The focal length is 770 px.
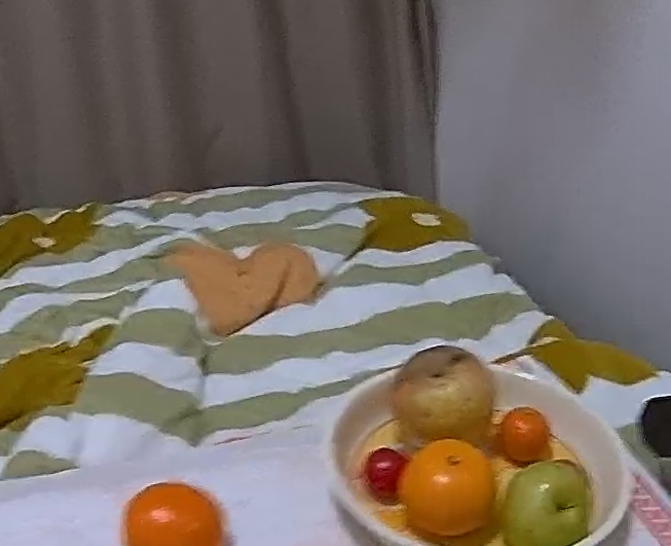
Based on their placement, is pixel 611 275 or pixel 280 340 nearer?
pixel 280 340

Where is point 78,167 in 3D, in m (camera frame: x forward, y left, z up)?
(1.518, 0.520, 0.228)

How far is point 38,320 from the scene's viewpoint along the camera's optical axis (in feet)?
3.28

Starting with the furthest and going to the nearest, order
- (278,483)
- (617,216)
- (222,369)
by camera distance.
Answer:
(617,216) > (222,369) > (278,483)

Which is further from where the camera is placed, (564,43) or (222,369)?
(564,43)

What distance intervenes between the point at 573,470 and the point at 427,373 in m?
0.12

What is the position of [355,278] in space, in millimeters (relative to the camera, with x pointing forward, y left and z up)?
(1123, -29, -7)

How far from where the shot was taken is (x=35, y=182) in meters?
1.50

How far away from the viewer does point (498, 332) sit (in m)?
1.00

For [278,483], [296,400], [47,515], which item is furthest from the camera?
[296,400]

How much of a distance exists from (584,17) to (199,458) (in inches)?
35.89

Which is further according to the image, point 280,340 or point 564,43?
point 564,43

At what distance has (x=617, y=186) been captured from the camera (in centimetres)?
109.8

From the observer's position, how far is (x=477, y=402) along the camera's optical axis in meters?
0.48

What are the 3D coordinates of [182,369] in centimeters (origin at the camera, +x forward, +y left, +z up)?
(88.6, 17.9, -11.3)

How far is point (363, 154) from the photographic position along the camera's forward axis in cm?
172.0

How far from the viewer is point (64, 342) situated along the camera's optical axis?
952mm

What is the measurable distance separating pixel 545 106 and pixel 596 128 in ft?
0.43

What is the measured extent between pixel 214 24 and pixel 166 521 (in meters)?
1.27

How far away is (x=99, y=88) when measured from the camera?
57.73 inches

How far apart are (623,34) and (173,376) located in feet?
2.56

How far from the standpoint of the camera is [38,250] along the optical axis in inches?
48.60

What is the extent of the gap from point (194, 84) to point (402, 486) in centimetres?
124.9
